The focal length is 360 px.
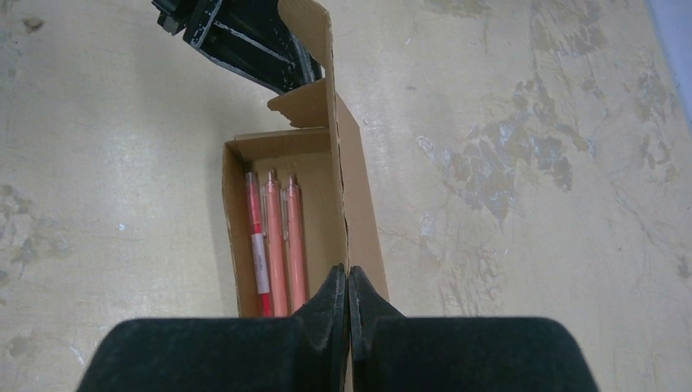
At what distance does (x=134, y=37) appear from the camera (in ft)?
1.06

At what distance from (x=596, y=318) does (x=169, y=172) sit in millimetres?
421

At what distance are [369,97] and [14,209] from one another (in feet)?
1.03

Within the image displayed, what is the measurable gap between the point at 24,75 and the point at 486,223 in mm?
433

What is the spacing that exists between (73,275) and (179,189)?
103mm

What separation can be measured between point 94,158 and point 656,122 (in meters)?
0.58

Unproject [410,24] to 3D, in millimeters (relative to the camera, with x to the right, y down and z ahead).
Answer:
(62, -186, 375)

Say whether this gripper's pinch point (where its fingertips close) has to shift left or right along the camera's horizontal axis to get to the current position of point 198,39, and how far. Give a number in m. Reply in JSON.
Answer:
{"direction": "left", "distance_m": 0.085}

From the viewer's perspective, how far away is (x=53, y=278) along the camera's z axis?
0.27m

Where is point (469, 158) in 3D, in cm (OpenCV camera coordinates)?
(11.7, -4.2, 35.4)

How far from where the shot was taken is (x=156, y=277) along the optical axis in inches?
11.22

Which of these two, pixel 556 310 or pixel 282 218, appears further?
pixel 556 310

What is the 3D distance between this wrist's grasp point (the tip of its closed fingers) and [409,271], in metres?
0.18

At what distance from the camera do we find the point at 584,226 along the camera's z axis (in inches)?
14.20

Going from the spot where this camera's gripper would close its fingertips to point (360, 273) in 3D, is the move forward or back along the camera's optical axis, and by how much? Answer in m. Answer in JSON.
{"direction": "back", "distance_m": 0.018}

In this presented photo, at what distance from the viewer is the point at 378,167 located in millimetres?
336

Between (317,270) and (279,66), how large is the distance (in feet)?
0.55

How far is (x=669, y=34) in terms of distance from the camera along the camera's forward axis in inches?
17.24

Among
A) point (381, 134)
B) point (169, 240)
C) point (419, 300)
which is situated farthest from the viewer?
point (381, 134)

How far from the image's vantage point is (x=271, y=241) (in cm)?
29.2

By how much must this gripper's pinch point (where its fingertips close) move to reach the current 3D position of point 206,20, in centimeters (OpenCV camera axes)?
(-7.7, -13.4, 4.5)

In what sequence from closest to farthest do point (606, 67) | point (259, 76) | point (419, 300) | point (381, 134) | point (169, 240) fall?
point (259, 76), point (169, 240), point (419, 300), point (381, 134), point (606, 67)

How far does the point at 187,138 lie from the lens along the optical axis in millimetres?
312

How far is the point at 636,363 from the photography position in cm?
33.9

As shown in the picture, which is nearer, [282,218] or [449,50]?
[282,218]

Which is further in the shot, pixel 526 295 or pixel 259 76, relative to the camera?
pixel 526 295

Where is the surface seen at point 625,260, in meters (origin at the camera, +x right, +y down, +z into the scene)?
(0.281, 0.063, 0.361)
